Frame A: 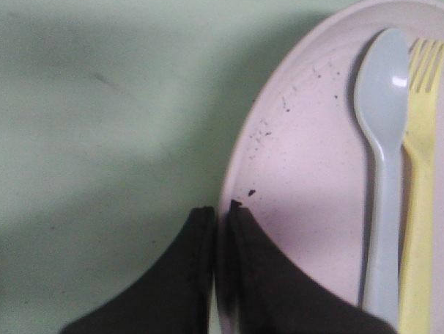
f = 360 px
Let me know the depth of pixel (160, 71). 16.0 cm.
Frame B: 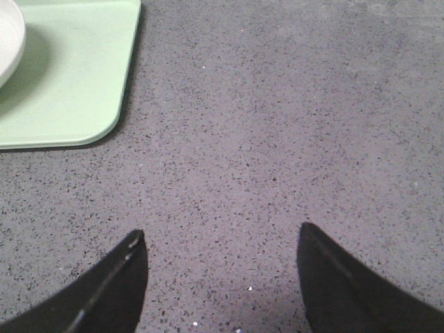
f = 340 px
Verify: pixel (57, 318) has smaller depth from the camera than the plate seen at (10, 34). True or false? True.
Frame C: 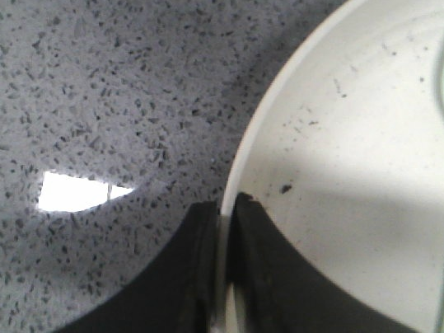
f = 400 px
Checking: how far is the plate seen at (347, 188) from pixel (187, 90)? 6.7 cm.
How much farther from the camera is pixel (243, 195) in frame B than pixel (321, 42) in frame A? 11.6 cm.
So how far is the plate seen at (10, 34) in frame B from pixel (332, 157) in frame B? 38.8 cm.
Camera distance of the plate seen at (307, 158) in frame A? 17.1 cm.
